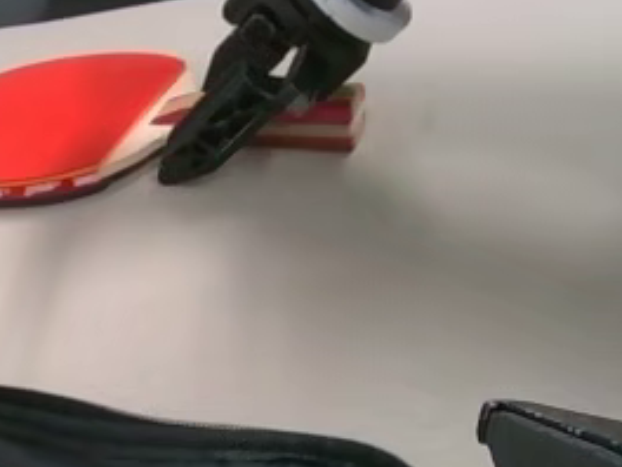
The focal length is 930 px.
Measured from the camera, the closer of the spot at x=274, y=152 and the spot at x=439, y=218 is the spot at x=439, y=218.
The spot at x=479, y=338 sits 331 mm from the camera.
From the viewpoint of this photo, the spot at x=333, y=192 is 428 mm away.
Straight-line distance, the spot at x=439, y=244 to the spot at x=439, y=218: 18 mm.
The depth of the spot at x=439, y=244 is 383 mm.
